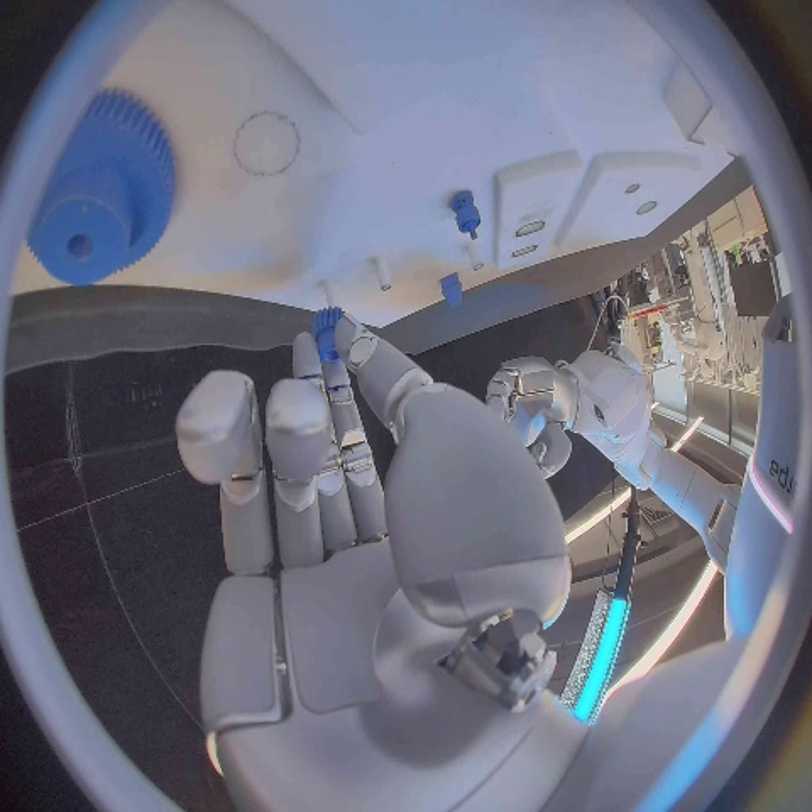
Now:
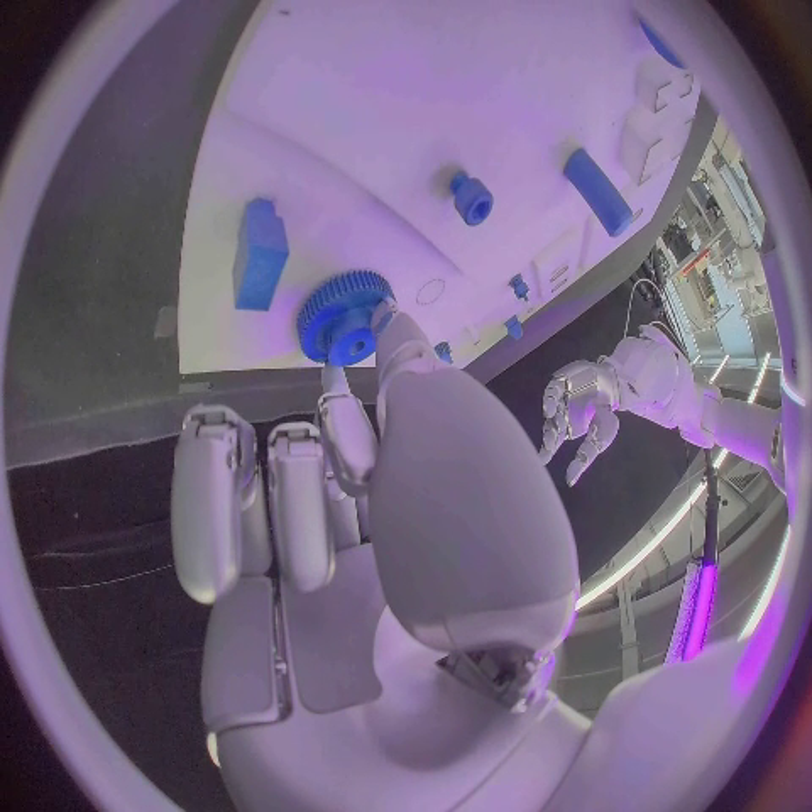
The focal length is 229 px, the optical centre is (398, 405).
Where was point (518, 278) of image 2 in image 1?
[467, 197]
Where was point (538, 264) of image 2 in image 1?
[505, 188]
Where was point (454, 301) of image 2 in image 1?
[342, 197]
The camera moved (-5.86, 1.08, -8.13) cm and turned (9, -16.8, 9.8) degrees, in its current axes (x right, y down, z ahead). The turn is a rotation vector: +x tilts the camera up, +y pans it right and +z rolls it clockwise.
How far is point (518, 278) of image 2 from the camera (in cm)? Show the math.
Same point in image 1: (467, 197)
Lens distortion: too large to triangulate
Estimated depth ~ 19.0 cm
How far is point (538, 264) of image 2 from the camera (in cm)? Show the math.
Same point in image 1: (505, 188)
Lens distortion: too large to triangulate
Estimated depth ~ 17.6 cm
